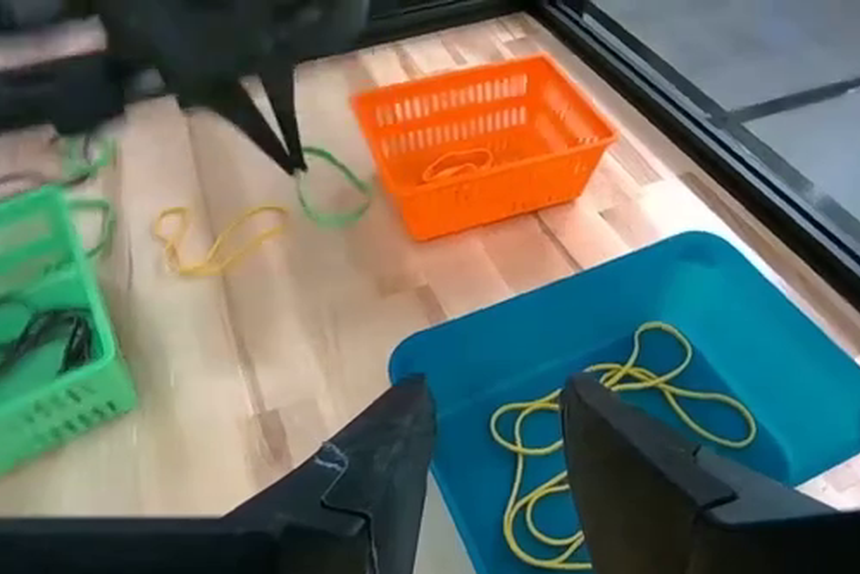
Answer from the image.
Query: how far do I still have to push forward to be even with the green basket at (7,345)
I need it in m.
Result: ~0.203 m
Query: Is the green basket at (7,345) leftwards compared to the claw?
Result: Yes
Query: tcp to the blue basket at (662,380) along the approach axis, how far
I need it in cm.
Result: ~17.3 cm
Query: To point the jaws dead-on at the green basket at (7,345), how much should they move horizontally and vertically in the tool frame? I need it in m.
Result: Left by 0.275 m, down by 0.083 m
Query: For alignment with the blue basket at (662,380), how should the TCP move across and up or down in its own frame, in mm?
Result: Right by 102 mm, down by 88 mm
